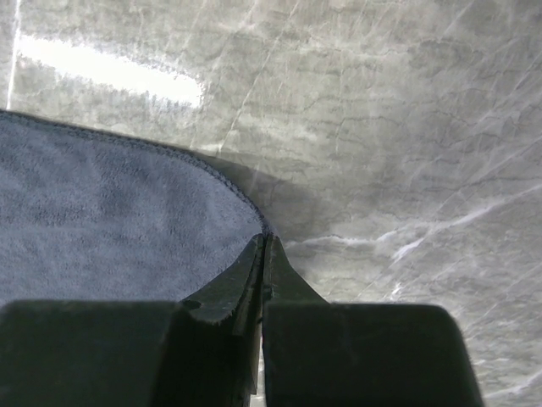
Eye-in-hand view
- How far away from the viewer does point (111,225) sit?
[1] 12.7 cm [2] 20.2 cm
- 2
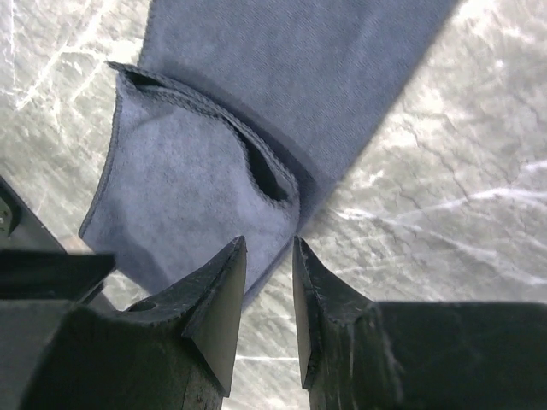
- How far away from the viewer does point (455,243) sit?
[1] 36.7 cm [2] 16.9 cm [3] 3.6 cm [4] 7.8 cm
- 2
